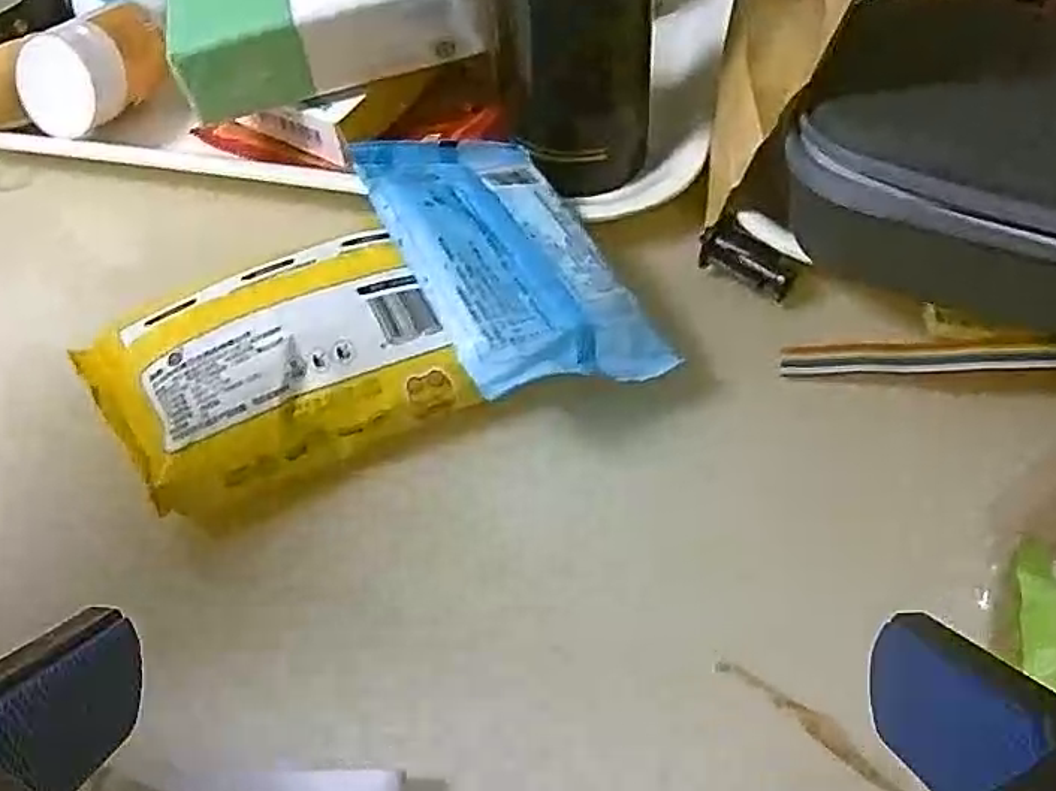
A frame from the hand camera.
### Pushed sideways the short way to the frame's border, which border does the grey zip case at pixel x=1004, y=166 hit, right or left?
Right

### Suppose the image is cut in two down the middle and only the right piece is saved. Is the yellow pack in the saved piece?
No

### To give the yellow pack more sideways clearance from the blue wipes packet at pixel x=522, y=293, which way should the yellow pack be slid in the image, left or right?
Left

